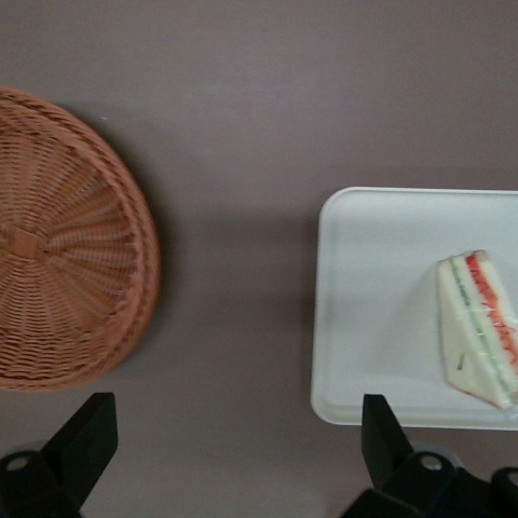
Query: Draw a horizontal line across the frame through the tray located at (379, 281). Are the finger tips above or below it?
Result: Below
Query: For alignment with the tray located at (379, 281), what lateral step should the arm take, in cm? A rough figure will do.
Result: 12 cm right
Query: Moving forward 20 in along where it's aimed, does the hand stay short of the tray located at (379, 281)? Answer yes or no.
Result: No
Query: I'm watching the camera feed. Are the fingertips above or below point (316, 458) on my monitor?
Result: Above
